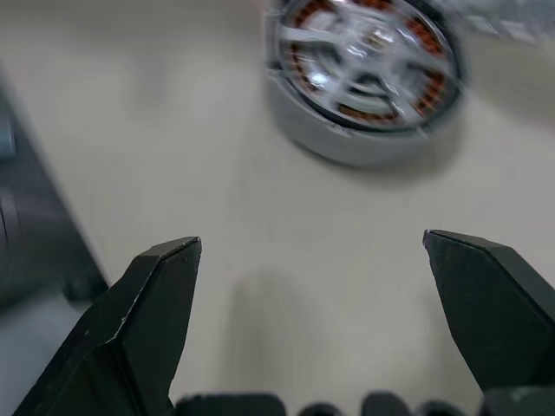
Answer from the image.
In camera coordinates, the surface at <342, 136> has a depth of 14.2 cm.
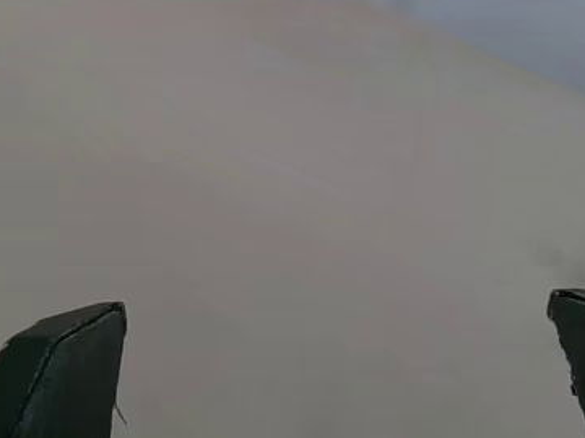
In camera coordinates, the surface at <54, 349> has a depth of 7.5 cm.
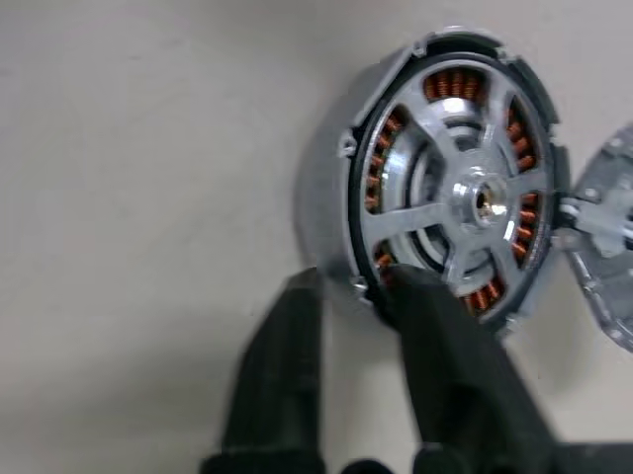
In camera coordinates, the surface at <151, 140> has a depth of 9.2 cm.
